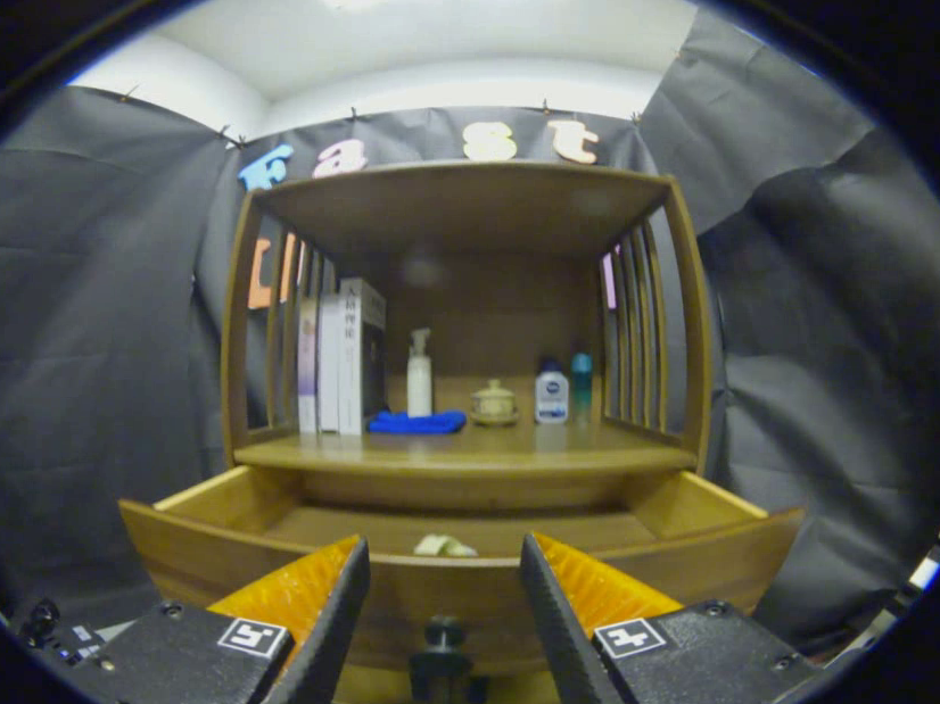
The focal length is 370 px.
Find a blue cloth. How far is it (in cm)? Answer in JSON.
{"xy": [417, 425], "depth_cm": 56.2}
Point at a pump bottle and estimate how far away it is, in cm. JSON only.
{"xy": [420, 374], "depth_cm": 65.8}
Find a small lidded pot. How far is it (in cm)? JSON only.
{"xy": [494, 402], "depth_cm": 61.8}
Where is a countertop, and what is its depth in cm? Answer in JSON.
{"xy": [511, 448], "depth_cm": 43.9}
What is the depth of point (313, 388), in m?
0.549
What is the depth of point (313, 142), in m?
1.046
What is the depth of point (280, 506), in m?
0.436
